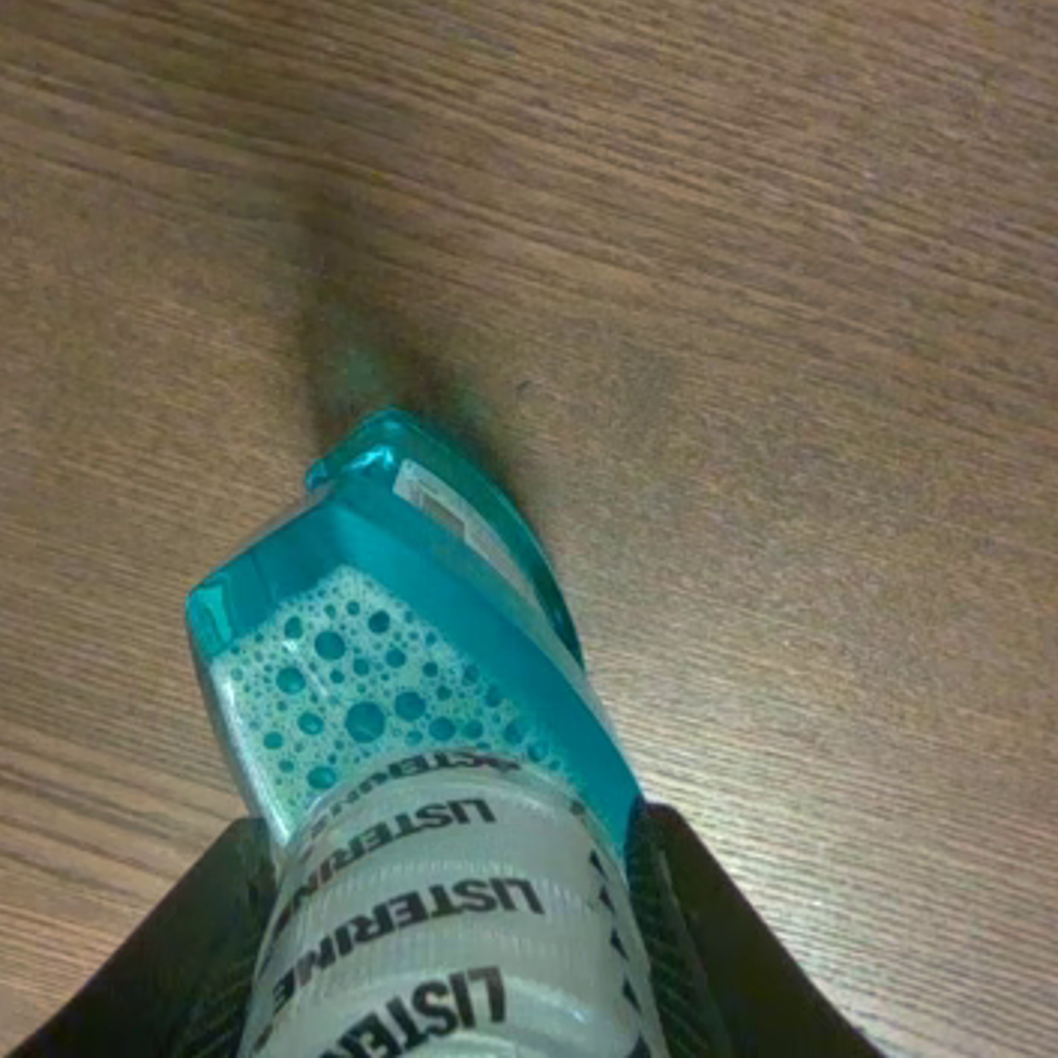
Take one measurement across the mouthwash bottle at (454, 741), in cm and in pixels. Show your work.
Real size ≈ 4.0 cm
Endpoints: (234, 770), (606, 722)
Size in pixels = √((606 - 234)² + (770 - 722)²) = 375 px
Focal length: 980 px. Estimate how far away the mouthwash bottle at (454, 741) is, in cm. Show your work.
Distance from the camera = focal length · real size / size in pixels = 980 · 4.0 / 375 = 10.5 cm
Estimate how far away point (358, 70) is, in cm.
21.4
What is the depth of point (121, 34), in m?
0.213
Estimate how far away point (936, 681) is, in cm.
23.8
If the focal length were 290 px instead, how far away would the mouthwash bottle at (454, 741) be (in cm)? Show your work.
Distance from the camera = focal length · real size / size in pixels = 290 · 4.0 / 375 = 3.1 cm
